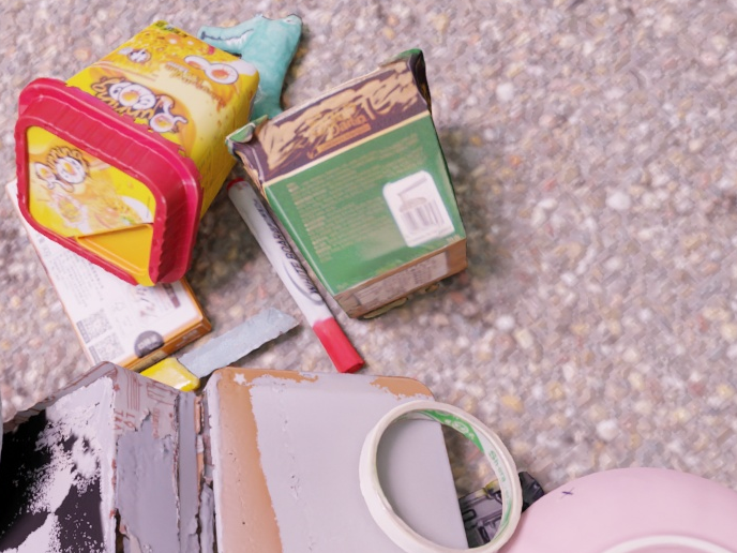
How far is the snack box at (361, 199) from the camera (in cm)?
55.8
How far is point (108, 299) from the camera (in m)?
0.611
